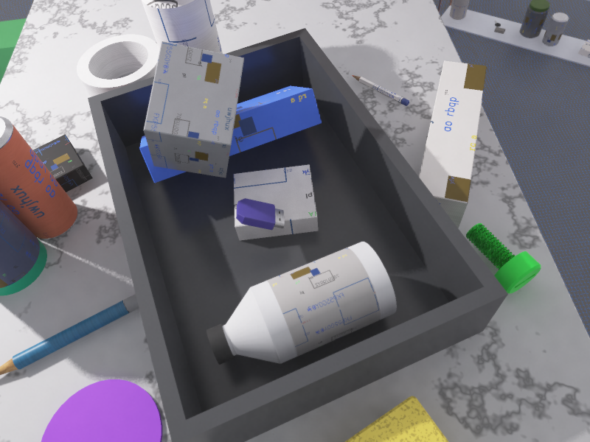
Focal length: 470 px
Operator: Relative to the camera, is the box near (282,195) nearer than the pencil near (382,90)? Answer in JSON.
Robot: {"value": true}
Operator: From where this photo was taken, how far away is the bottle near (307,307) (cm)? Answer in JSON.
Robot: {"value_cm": 36.7}
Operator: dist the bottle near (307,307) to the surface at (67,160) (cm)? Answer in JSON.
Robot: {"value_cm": 34.6}
